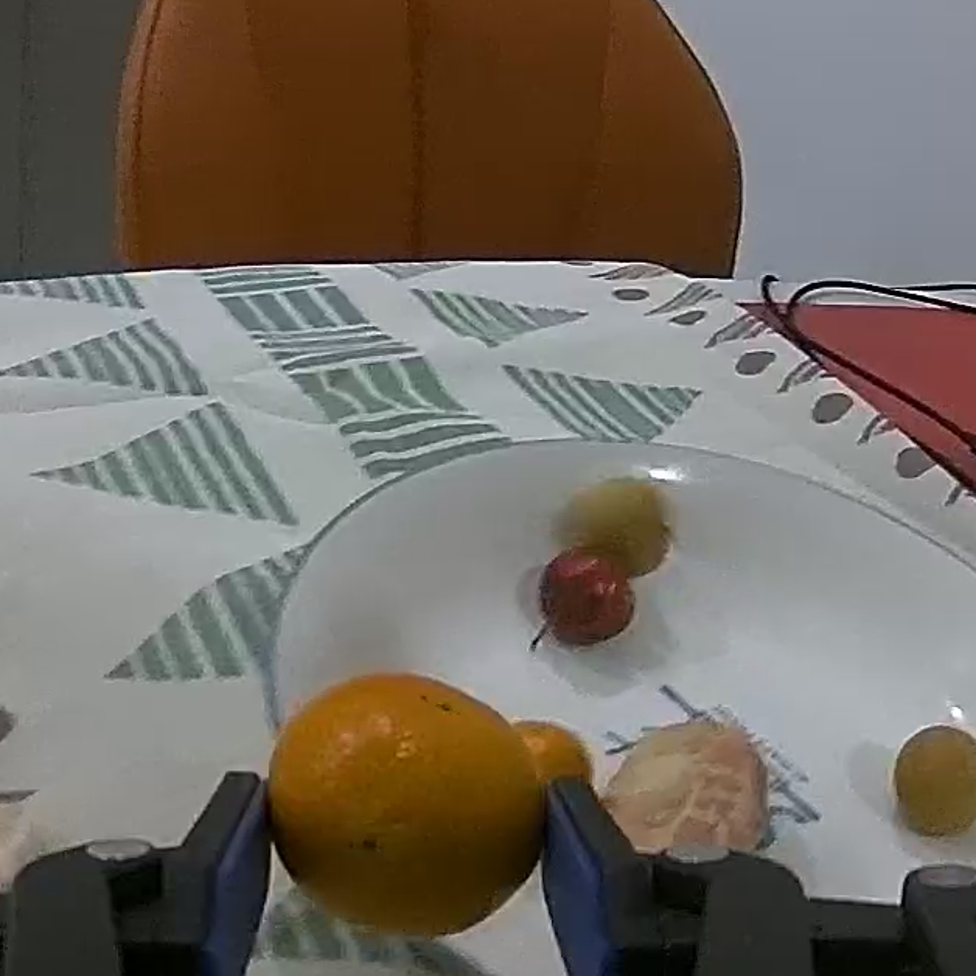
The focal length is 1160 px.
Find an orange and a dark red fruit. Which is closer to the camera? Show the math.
Orange: at (403, 791), depth ≈ 13.1 cm
Dark red fruit: at (583, 594), depth ≈ 29.7 cm
Depths: 13.1 < 29.7
Answer: orange
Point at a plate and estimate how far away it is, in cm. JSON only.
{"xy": [799, 616], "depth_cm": 31.4}
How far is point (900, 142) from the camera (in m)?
1.028
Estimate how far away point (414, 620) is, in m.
0.280
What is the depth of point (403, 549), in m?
0.287
